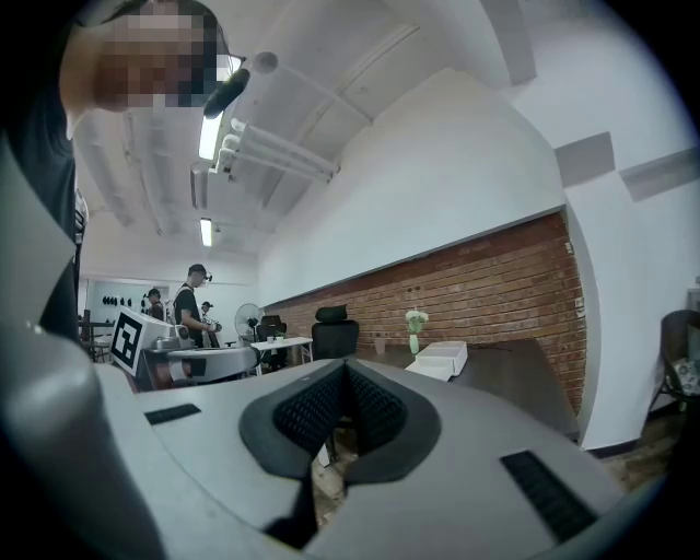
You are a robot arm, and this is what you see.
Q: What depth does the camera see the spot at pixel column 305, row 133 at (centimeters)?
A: It's 167.0 cm away.
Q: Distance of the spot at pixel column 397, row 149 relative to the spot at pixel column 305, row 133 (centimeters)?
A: Close to 124.5 cm.
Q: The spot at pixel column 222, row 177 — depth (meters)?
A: It's 1.610 m away.
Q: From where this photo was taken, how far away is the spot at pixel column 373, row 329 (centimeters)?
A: The spot at pixel column 373, row 329 sits about 156.1 cm away.
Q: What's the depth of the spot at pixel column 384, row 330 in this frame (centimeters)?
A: Its depth is about 146.8 cm.
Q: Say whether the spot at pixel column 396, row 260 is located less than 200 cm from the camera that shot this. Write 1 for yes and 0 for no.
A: 1
